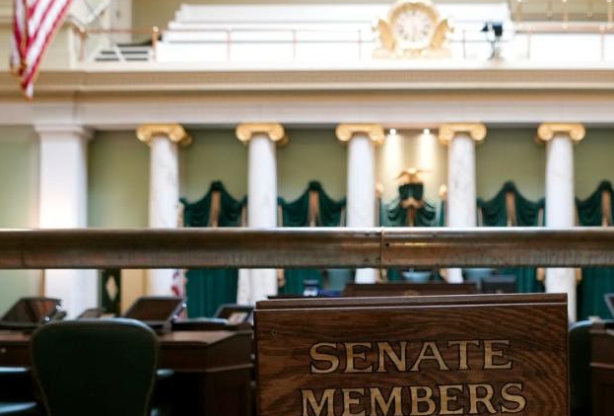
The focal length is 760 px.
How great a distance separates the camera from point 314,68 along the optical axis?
15808 millimetres

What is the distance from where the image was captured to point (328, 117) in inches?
634

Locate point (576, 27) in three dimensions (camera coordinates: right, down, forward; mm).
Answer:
(5874, -3927, 16522)

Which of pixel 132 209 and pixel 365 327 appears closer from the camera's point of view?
pixel 365 327

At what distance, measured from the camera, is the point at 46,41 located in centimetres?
1344

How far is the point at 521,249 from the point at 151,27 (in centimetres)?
2129

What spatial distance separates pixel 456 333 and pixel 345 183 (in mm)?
16016

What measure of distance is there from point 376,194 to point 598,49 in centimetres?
570

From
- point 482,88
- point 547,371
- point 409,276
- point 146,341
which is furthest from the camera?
point 482,88

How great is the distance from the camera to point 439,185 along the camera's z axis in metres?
16.3

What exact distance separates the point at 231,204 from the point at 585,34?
27.8ft

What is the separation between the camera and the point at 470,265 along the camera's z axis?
1.10 meters

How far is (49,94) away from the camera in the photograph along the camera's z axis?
53.3 ft

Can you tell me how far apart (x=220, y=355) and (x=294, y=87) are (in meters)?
11.7

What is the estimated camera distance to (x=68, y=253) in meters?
1.19

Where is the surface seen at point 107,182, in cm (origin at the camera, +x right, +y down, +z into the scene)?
(-427, -50, 1713)

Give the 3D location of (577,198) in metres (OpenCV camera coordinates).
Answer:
(5.96, -0.22, 16.35)

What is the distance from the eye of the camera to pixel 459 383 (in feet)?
3.37

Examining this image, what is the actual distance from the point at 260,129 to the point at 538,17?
896 centimetres

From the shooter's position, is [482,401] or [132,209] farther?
[132,209]

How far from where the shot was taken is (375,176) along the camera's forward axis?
648 inches

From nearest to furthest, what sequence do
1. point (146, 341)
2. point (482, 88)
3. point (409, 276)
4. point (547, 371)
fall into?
1. point (547, 371)
2. point (146, 341)
3. point (409, 276)
4. point (482, 88)

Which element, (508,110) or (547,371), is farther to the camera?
(508,110)
